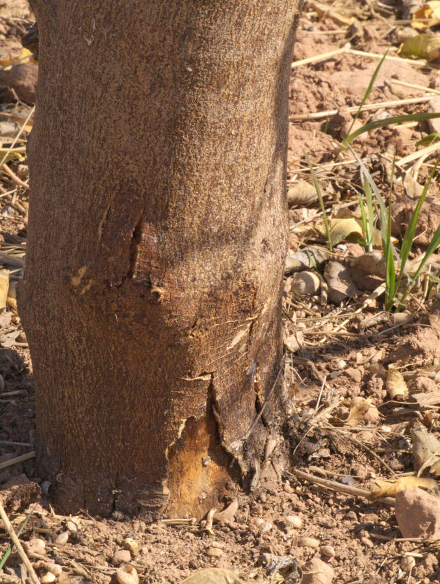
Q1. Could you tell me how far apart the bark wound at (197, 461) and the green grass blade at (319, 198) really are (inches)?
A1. 10.2 in.

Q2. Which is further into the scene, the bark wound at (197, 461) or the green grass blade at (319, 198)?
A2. The green grass blade.

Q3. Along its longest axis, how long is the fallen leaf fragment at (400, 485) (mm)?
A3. 40 mm.

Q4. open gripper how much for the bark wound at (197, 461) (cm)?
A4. 4.2 cm.

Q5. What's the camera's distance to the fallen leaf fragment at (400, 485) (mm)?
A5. 592 mm.

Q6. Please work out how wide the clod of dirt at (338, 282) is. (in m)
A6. 0.019 m.

